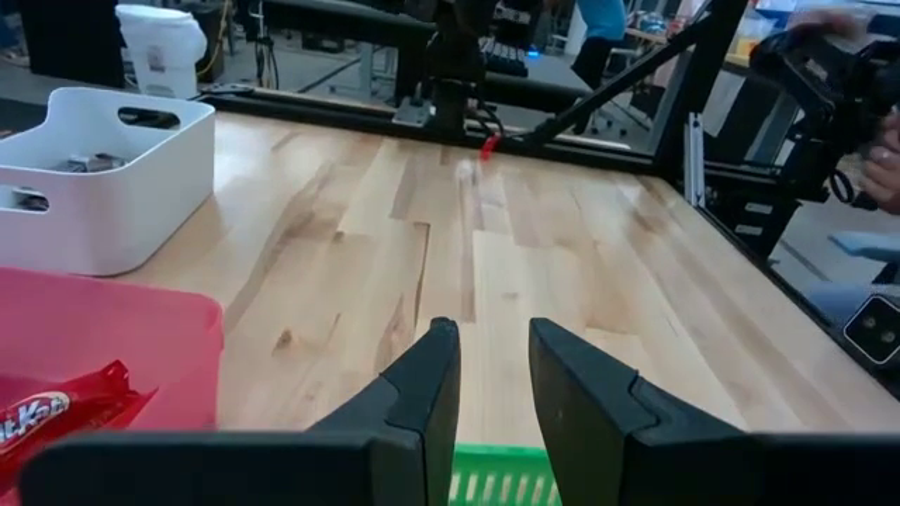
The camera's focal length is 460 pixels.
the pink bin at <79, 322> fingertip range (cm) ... 23.1
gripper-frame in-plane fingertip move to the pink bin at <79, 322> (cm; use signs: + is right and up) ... [-19.9, -5.3]
